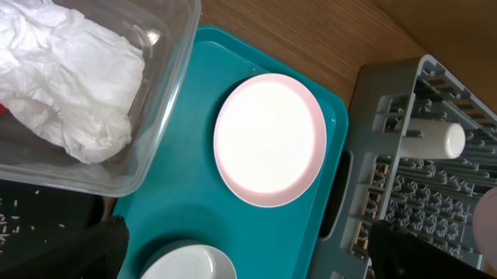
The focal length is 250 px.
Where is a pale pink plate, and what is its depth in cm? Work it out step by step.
Location: (269, 132)
Edge pixels: (269, 74), (269, 206)
Size in the image = 206 - 74 = 132 px
Actual size: about 18.9 cm
Distance = focal length * actual size / size in the image = 250 * 18.9 / 132 = 35.8 cm
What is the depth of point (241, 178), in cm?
35.2
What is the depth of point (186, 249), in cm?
31.8
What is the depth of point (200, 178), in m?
0.330
